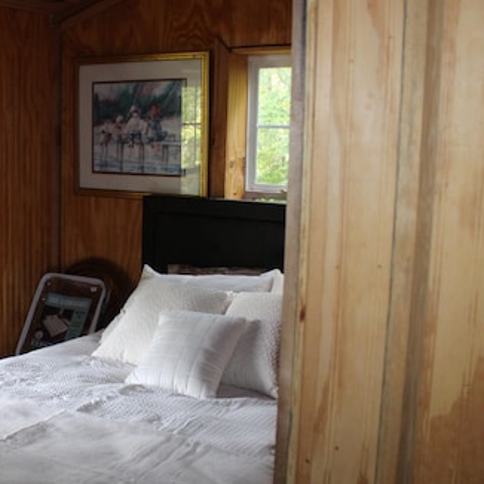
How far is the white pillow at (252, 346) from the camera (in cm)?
296.5
